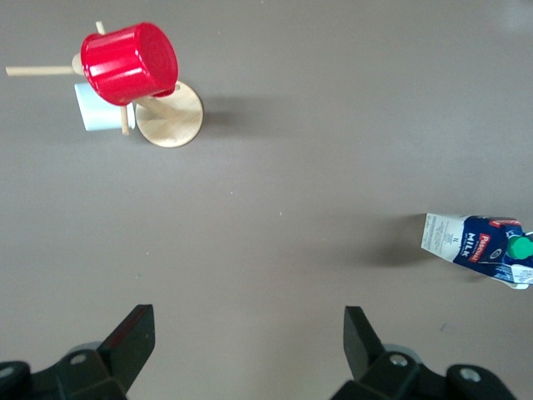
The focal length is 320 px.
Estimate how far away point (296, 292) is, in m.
0.644
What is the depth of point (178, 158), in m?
0.618
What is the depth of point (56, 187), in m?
0.623
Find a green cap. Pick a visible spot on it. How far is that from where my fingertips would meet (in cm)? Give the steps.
Where the fingertips would meet: pixel (248, 325), depth ≈ 16.4 cm
Green cap: pixel (520, 246), depth ≈ 43.3 cm
Ahead = object depth - fingertip depth = 43.3 - 16.4 = 26.9 cm
Right of the fingertips ≈ 35.1 cm
Down from the fingertips ≈ -0.5 cm
Distance = sqrt(ahead^2 + right^2 + down^2) = sqrt(26.9^2 + 35.1^2 + (-0.5)^2) = 44.2 cm
